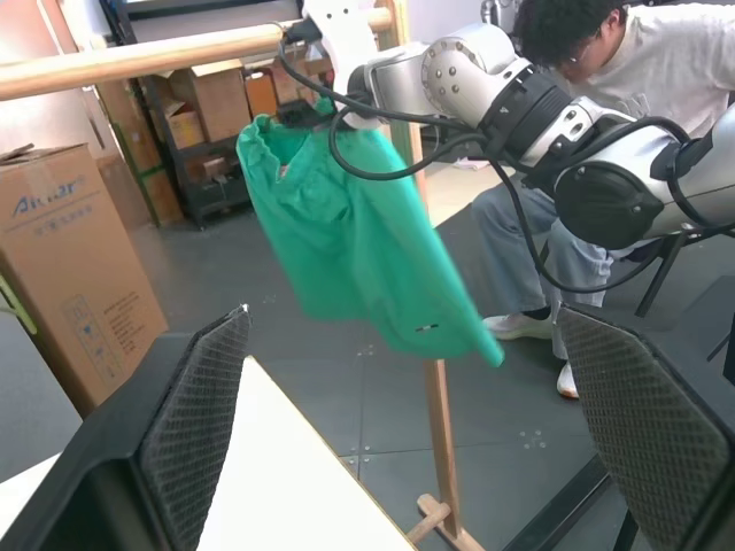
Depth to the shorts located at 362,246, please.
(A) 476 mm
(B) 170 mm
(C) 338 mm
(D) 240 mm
A
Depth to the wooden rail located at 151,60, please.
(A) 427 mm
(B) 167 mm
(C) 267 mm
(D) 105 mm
A
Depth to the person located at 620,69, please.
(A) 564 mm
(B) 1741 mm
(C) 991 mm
C
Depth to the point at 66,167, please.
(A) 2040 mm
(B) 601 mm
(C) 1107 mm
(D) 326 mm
C
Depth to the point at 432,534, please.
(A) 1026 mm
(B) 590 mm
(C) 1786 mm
A
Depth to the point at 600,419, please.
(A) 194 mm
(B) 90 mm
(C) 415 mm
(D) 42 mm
B
